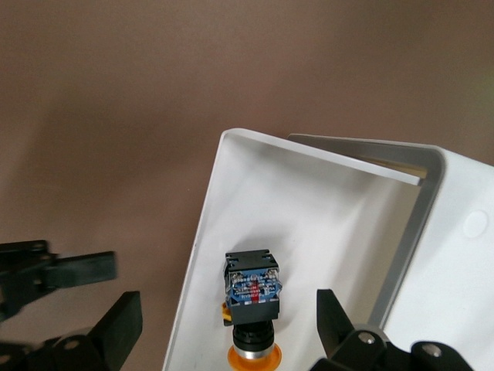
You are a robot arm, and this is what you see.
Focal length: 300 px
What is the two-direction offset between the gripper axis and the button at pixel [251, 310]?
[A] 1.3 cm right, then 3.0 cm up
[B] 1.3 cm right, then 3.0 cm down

B

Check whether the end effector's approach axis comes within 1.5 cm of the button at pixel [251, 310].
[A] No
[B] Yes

A

